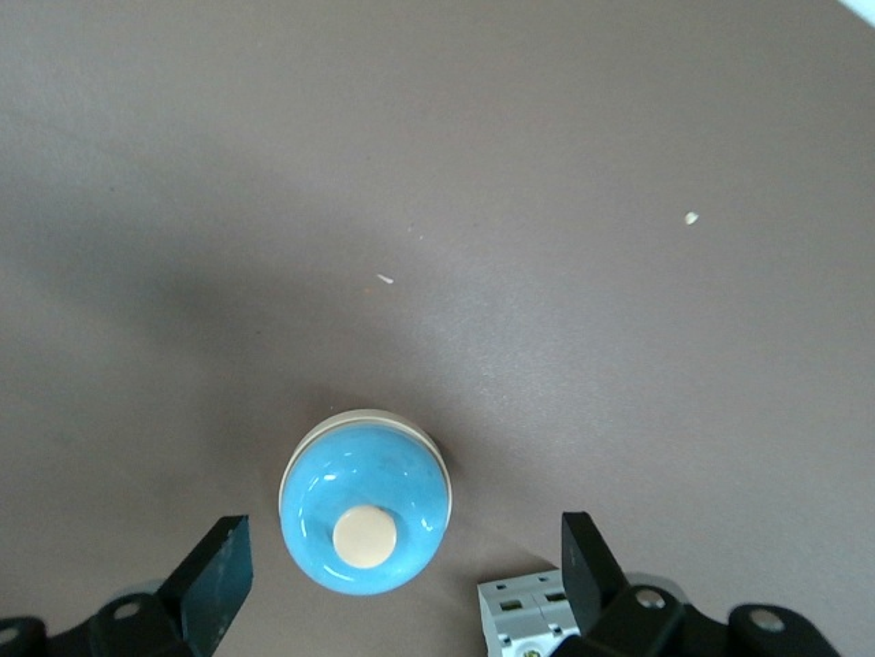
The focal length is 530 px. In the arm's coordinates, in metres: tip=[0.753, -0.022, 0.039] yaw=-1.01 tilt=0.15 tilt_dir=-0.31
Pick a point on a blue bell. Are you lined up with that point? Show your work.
Blue bell: pixel (365, 500)
Going straight down, the gripper lands at: (404, 516)
Offset right in the picture ~ -0.013 m
Offset up in the picture ~ 0.006 m
Picture right, in the arm's axes = (cos(yaw), sin(yaw)) = (cos(-1.01), sin(-1.01)) = (0.532, -0.847)
Picture up, in the arm's axes = (-sin(yaw), cos(yaw)) = (0.847, 0.532)
Move = offset right * picture right + offset up * picture up = -0.013 * (0.532, -0.847) + 0.006 * (0.847, 0.532) = (-0.002, 0.014) m
Goal = tip + move = (0.753, -0.022) + (-0.002, 0.014) = (0.751, -0.008) m
Length of the move = sqrt((-0.002)**2 + 0.014**2) = 0.014 m
Lined up (within 0.02 m)? 0.014 < 0.02, so yes
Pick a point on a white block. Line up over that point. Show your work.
White block: pixel (527, 609)
Going straight down, the gripper lands at: (404, 516)
Offset right in the picture ~ 0.043 m
Offset up in the picture ~ -0.040 m
Picture right, in the arm's axes = (cos(yaw), sin(yaw)) = (cos(-1.01), sin(-1.01)) = (0.532, -0.847)
Picture up, in the arm's axes = (-sin(yaw), cos(yaw)) = (0.847, 0.532)
Move = offset right * picture right + offset up * picture up = 0.043 * (0.532, -0.847) + (-0.040) * (0.847, 0.532) = (-0.011, -0.058) m
Goal = tip + move = (0.753, -0.022) + (-0.011, -0.058) = (0.742, -0.080) m
Length of the move = sqrt((-0.011)**2 + (-0.058)**2) = 0.059 m
Lined up before moving (within 0.02 m)? 0.059 >= 0.02, so no
